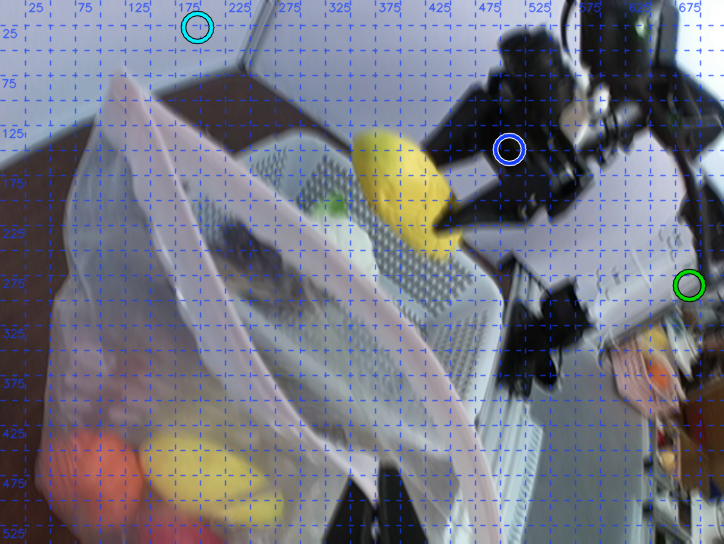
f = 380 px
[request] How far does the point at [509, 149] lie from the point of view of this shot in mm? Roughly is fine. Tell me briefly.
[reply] Approximately 244 mm.
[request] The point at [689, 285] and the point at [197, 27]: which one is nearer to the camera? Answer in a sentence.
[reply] The point at [197, 27] is the nearer one.
